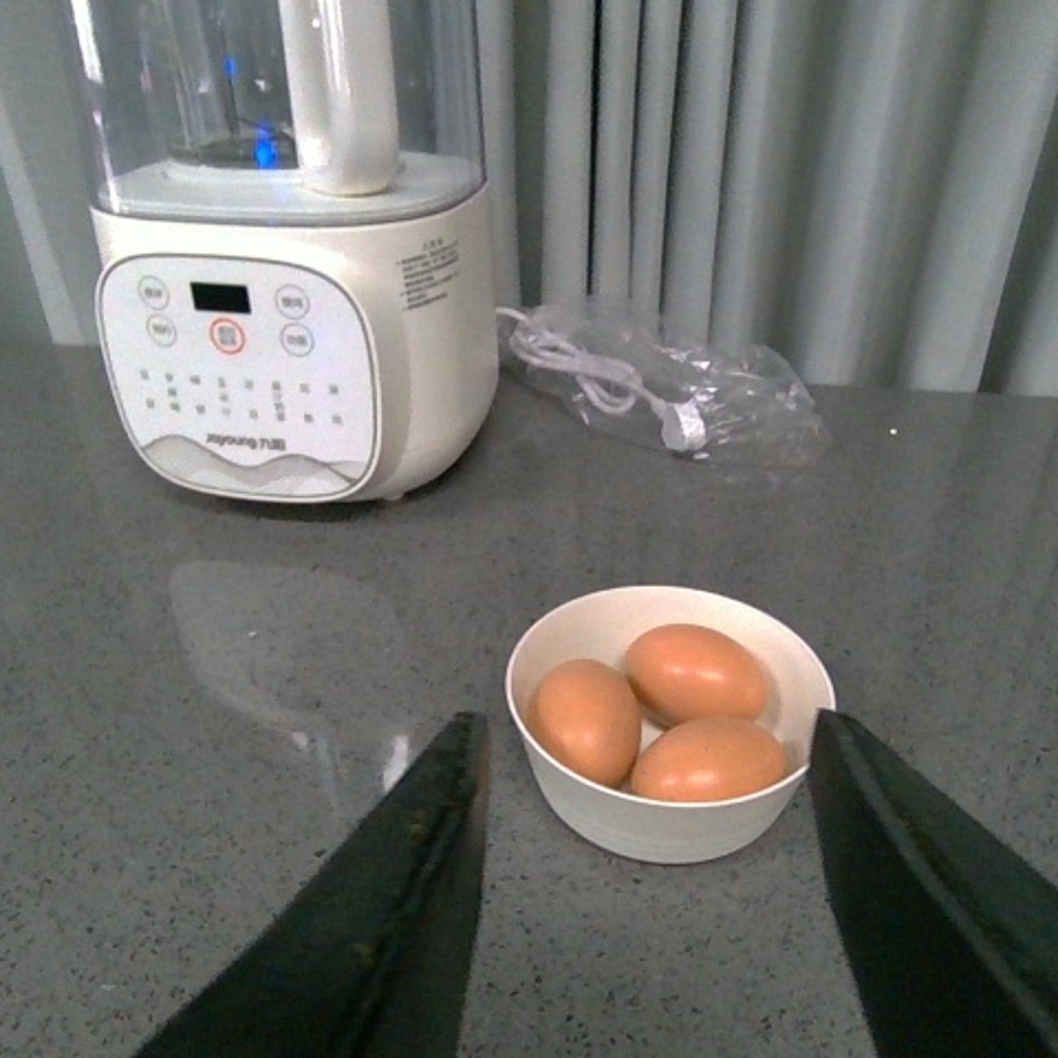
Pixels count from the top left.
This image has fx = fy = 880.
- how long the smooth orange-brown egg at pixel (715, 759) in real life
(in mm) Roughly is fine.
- 50 millimeters
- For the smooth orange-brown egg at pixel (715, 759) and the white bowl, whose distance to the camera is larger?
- the white bowl
